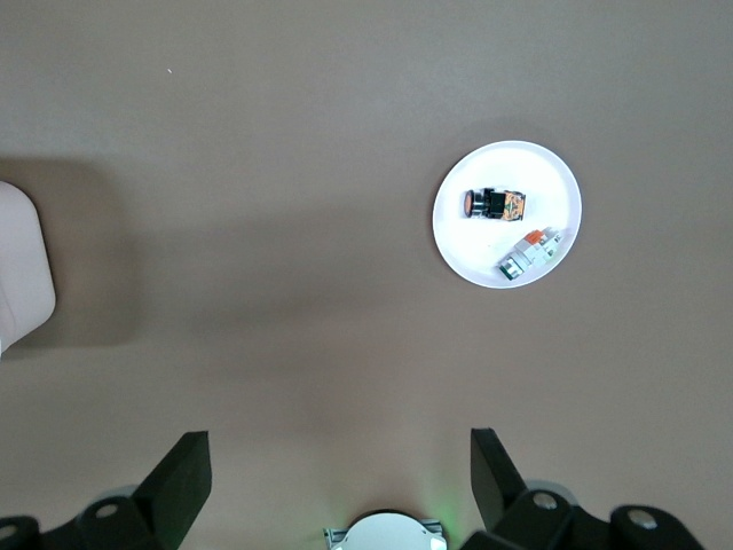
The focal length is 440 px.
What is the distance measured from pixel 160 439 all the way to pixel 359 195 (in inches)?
18.70

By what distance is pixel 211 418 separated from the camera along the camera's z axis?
2.155ft

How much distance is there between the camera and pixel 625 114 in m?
0.533

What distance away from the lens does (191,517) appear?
0.132 metres

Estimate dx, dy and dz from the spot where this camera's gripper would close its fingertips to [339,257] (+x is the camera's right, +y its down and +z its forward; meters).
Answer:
(-0.028, -0.086, 0.422)

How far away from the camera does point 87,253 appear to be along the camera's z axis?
586 mm

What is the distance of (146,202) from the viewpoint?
567 millimetres

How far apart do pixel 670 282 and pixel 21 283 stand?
0.822 metres

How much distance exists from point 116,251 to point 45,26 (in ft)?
0.884

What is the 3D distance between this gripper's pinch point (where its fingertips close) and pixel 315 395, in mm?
498

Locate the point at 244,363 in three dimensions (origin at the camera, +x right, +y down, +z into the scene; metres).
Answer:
(-0.177, 0.124, 0.630)

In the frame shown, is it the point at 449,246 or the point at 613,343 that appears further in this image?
the point at 613,343

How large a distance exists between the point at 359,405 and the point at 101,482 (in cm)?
43.1

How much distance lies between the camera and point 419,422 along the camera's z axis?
65.6 centimetres

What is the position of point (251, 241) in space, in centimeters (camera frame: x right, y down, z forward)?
(-15.4, -4.7, 58.1)

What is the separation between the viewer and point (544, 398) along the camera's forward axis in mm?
643

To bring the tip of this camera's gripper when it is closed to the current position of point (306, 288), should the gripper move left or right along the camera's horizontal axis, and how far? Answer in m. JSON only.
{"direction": "left", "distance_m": 0.073}

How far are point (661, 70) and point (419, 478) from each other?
639mm

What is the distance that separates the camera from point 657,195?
56.0 cm

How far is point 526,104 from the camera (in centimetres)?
53.1

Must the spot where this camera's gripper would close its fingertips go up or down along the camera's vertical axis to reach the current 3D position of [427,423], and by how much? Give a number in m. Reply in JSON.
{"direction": "down", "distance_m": 0.158}

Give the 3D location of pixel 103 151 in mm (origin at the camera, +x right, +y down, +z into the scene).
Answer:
(-332, -156, 549)

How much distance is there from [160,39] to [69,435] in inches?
22.88

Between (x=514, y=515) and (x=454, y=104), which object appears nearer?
(x=514, y=515)

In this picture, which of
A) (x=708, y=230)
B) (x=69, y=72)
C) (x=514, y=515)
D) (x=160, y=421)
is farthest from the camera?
(x=160, y=421)

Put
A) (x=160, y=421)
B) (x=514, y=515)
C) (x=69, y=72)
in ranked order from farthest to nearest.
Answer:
(x=160, y=421), (x=69, y=72), (x=514, y=515)

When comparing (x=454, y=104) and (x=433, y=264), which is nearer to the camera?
(x=454, y=104)
